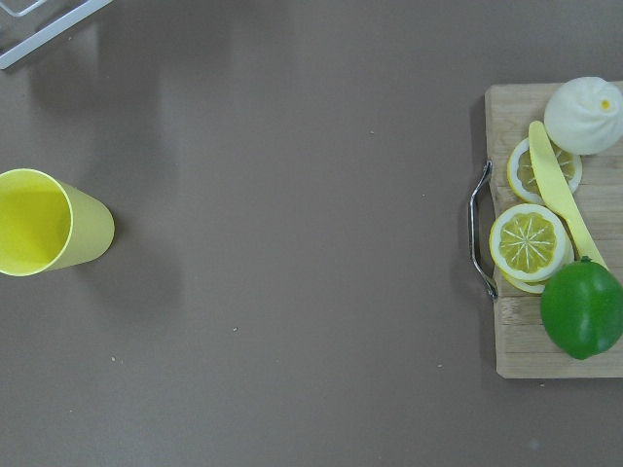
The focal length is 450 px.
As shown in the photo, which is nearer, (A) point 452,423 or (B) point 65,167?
(A) point 452,423

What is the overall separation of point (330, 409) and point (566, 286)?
0.206 meters

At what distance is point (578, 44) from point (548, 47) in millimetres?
26

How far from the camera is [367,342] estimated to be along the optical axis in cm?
38.0

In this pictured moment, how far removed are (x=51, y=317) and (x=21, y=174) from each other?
0.138m

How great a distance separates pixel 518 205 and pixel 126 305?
33.3cm

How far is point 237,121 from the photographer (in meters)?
0.397

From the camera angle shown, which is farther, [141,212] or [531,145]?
[141,212]

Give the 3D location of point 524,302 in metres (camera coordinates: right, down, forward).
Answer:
(0.167, 0.052, 0.357)

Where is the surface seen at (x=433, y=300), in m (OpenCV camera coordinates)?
(0.102, 0.054, 0.379)

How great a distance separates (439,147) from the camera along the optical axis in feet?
1.267

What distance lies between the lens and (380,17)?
0.396 metres

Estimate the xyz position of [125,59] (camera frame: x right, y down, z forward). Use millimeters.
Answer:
(-168, -158, 406)

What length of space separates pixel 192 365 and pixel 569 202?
334mm

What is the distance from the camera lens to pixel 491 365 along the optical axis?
1.224ft

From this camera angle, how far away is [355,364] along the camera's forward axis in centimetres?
37.9

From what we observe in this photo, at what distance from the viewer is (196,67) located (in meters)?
0.402

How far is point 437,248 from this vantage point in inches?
15.01

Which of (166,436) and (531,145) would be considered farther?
(166,436)

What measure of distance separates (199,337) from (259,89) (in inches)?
8.70

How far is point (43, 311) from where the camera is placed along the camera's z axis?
1.299ft
